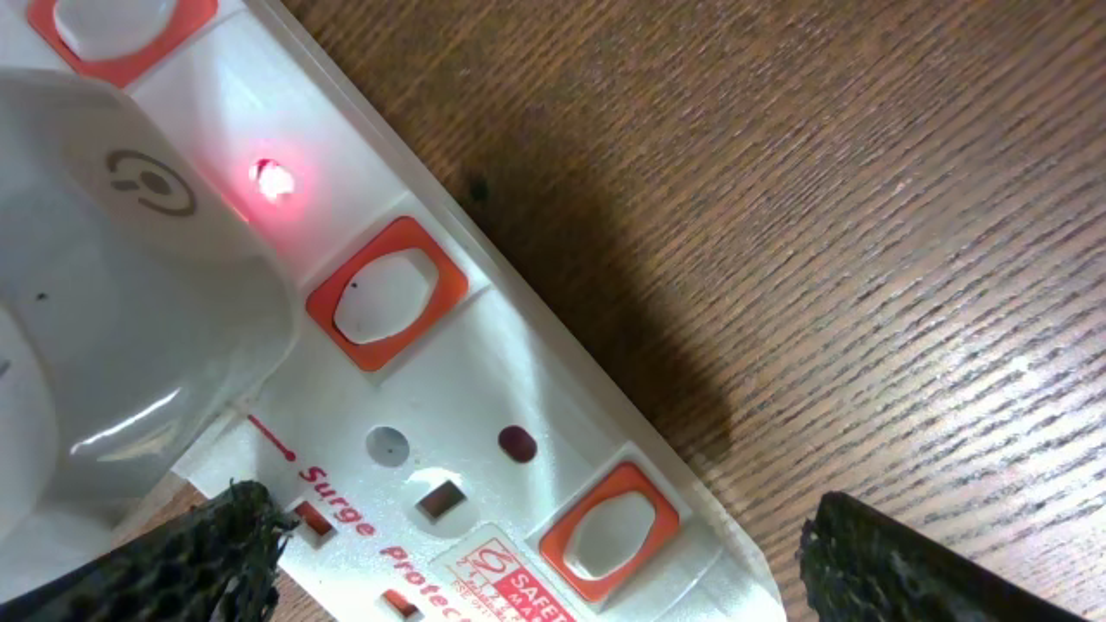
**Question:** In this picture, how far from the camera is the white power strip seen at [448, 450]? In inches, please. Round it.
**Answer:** 4

